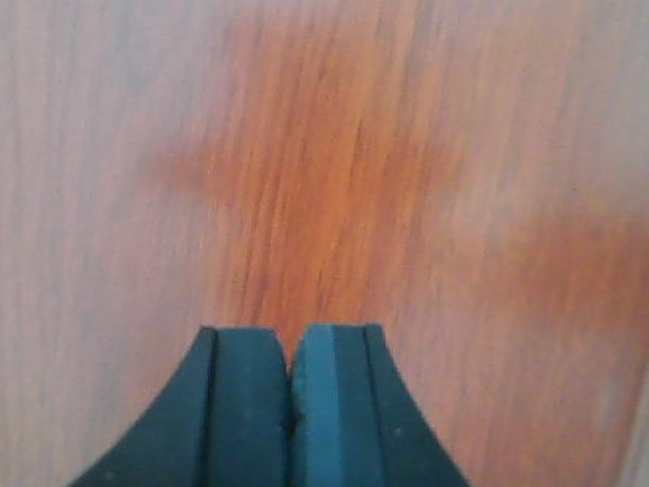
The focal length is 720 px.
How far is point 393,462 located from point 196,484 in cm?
2.2

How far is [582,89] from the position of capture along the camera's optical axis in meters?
0.205

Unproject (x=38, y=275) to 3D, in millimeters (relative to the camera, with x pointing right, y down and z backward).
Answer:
(-87, 10, -218)

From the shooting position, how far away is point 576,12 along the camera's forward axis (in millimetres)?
197

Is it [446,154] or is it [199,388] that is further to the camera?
[446,154]

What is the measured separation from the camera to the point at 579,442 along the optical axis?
0.233 m

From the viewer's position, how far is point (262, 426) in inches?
3.44

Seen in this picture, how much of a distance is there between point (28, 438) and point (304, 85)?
142 mm

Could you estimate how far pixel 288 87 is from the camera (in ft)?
0.665

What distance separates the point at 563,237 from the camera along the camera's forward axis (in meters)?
0.217

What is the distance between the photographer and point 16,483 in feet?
0.779

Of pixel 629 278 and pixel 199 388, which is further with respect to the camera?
pixel 629 278

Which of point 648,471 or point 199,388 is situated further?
point 648,471

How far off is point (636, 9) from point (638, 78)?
0.019 metres

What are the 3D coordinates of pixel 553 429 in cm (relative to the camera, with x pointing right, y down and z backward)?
(7.0, 5.6, -23.2)

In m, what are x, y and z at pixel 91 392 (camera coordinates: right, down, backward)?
(-0.073, 0.047, -0.230)

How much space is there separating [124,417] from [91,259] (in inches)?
2.10

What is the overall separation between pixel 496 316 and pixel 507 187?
39mm

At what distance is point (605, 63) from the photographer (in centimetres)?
20.2

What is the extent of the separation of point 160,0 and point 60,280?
3.50 inches

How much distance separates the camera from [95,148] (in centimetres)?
20.6
